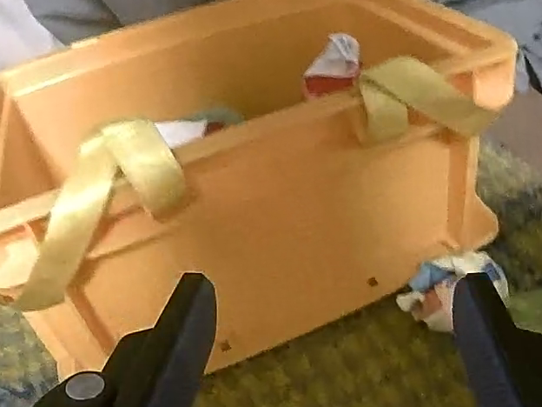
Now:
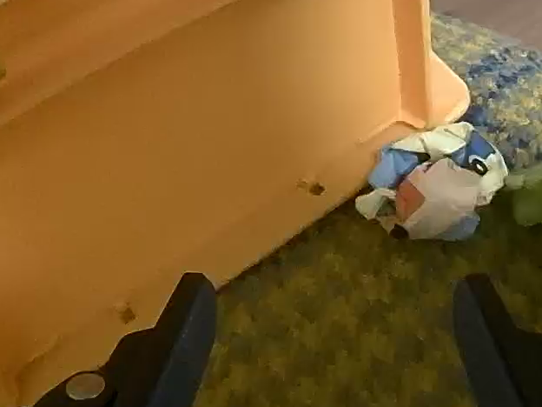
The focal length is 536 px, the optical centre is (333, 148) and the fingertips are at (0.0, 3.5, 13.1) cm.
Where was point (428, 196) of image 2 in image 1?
[446, 304]
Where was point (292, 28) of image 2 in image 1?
[375, 177]
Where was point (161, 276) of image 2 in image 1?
[256, 327]
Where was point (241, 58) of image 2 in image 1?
[337, 194]
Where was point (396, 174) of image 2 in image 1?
[429, 282]
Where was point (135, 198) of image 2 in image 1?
[251, 274]
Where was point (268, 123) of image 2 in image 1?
[348, 236]
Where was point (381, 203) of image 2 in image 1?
[413, 302]
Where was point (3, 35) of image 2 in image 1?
[196, 174]
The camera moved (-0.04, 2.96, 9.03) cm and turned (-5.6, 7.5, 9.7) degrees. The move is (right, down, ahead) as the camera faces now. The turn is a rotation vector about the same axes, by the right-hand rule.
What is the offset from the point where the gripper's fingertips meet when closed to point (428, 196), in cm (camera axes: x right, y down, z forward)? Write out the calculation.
Same point in image 1: (446, 304)
Lens distortion: too large to triangulate
Depth by eye ≈ 19.1 cm
Right of the camera = (x − centre x) × depth / focal length = (428 − 333) × 19.1 / 536 = 3.4 cm
Down from the camera = (y − centre y) × depth / focal length = (196 − 148) × 19.1 / 536 = 1.7 cm
Offset = (right, down, depth) − fingertips = (3.4, 1.7, 19.1) − (0.0, 3.5, 13.1) = (3.4, -1.8, 6.0) cm
Between the fingers? no
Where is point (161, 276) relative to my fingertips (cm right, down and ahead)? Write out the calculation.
Same point in image 1: (256, 327)
Lens distortion: too large to triangulate
Depth by eye ≈ 19.7 cm
Right of the camera ≈ -6.7 cm
Down from the camera ≈ 5.0 cm
Offset = (right, down, depth) − fingertips = (-6.7, 5.0, 19.7) − (0.0, 3.5, 13.1) = (-6.7, 1.5, 6.6) cm
Between the fingers? no
